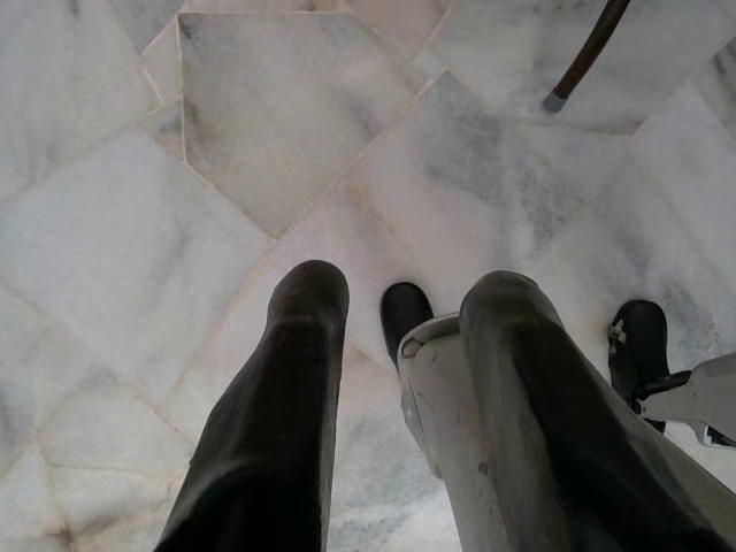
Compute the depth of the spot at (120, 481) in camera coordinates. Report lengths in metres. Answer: 0.640 metres
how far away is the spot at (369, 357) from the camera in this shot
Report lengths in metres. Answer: 0.634 metres
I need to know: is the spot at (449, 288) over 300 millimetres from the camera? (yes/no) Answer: Yes
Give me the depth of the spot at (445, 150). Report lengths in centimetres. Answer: 63.7 centimetres
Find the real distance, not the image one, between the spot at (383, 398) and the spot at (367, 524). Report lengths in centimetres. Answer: 17.3 centimetres
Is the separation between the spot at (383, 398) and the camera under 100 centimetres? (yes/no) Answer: Yes
